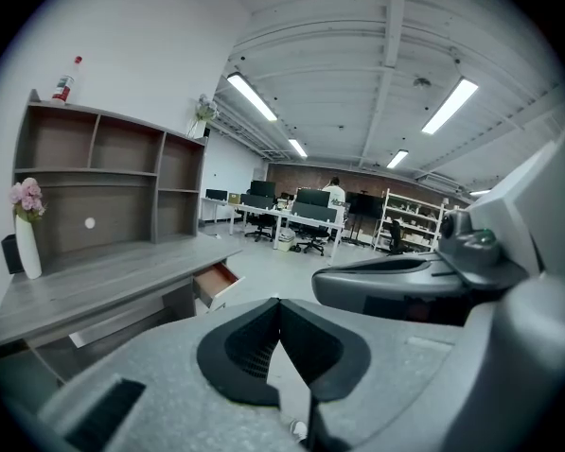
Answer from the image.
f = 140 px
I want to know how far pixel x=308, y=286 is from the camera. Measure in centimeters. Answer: Roughly 176.4 cm
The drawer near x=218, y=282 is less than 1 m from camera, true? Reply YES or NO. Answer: YES
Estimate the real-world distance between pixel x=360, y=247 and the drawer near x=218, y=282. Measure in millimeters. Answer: Roughly 4813 mm
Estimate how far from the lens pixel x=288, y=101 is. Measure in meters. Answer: Roughly 2.246 m
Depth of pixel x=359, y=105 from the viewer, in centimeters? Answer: Roughly 188.5 cm
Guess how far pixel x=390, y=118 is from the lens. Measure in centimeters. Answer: Roughly 195.2 cm
